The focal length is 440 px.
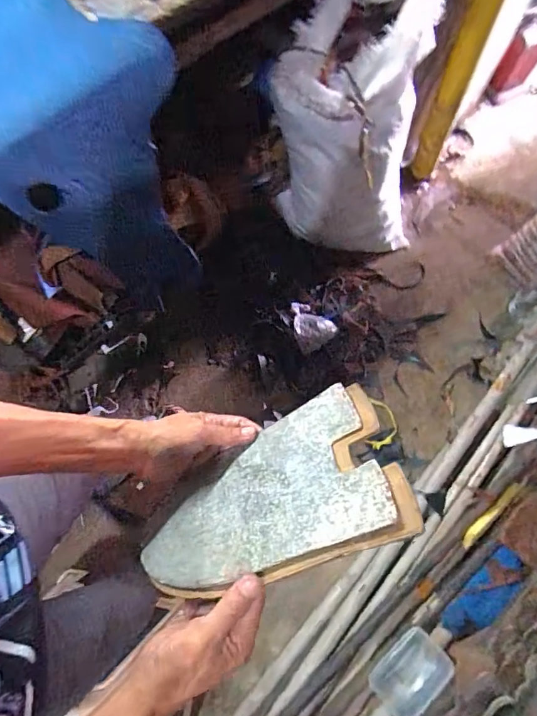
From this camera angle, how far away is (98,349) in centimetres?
138.9

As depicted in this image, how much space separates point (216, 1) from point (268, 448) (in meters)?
0.743

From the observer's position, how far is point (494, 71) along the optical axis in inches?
60.57

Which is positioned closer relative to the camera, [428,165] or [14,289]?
[14,289]

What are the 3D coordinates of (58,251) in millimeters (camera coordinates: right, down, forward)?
(-479, -242, 987)

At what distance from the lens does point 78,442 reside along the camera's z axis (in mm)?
408

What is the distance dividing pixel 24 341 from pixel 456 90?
138.4 centimetres

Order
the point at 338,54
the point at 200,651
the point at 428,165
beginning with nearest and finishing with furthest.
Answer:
the point at 200,651
the point at 338,54
the point at 428,165

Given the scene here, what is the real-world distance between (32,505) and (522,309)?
4.463ft

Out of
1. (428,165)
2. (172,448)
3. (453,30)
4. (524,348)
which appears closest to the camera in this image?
(172,448)

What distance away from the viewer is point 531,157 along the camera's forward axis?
5.355 feet

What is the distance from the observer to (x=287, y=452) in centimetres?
42.8

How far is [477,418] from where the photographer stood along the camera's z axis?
1277mm

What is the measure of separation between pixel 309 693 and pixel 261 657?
0.560 ft

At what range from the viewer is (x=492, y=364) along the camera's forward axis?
4.504ft

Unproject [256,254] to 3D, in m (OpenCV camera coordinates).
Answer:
(-0.041, -0.359, 1.522)

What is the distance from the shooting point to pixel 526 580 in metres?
1.053

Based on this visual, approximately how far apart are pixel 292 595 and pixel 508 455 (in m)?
0.718

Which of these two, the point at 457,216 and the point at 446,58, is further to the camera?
the point at 457,216

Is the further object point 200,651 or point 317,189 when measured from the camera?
point 317,189

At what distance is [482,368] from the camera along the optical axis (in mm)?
1382

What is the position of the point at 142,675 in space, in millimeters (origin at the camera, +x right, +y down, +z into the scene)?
(-100, 251, 337)

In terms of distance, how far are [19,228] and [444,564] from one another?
126.1 centimetres
